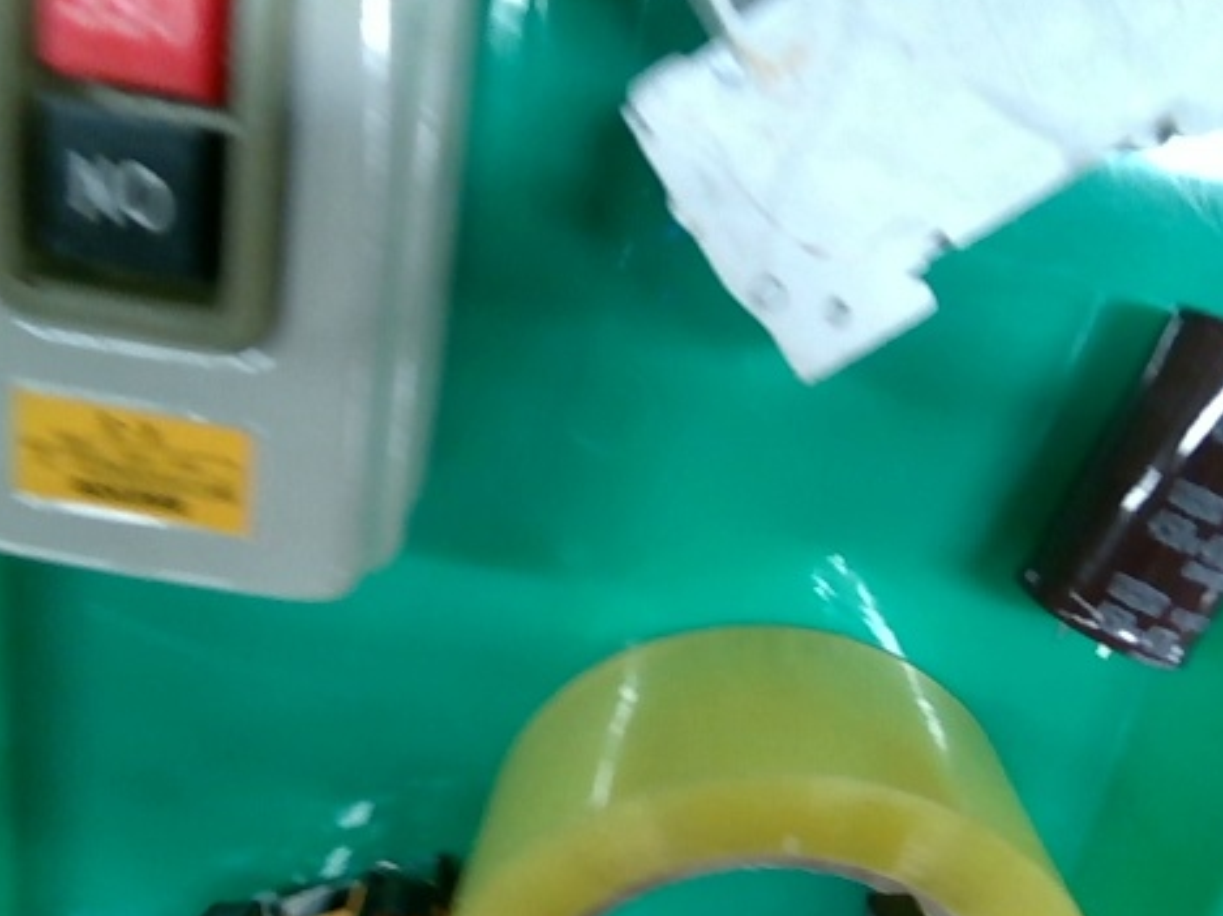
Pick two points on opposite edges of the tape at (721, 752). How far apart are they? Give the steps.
Actual size: about 9.2 cm
Edges: (462, 889), (1065, 889)
Size in the image = 1065 - 462 = 603 px
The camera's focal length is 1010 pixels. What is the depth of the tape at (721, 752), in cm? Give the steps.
Distance = focal length * actual size / size in the image = 1010 * 9.2 / 603 = 15.4 cm
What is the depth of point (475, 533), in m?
0.182
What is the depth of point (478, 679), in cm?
19.2
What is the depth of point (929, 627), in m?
0.186
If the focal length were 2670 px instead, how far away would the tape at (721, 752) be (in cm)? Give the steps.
Distance = focal length * actual size / size in the image = 2670 * 9.2 / 603 = 40.7 cm
